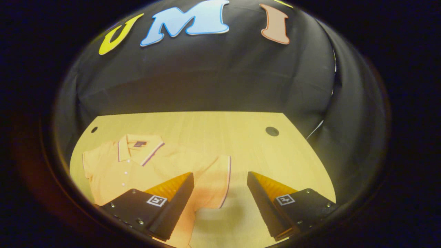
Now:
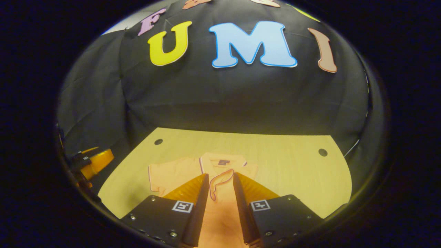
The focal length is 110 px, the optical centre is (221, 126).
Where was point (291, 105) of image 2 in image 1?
[222, 75]
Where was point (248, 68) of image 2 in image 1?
[172, 41]
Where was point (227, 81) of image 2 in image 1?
[150, 57]
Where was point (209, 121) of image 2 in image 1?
[136, 102]
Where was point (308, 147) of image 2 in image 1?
[250, 125]
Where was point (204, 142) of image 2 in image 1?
[128, 125]
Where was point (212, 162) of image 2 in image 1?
[128, 144]
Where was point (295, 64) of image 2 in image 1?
[226, 30]
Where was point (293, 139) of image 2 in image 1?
[229, 115]
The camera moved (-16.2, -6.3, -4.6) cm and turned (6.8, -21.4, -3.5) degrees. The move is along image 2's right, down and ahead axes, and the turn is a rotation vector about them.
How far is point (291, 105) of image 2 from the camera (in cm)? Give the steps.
Same point in image 1: (222, 75)
Lens distortion: too large to triangulate
Depth ~ 42.2 cm
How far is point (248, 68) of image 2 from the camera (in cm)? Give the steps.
Same point in image 1: (172, 41)
Lens distortion: too large to triangulate
Depth ~ 39.3 cm
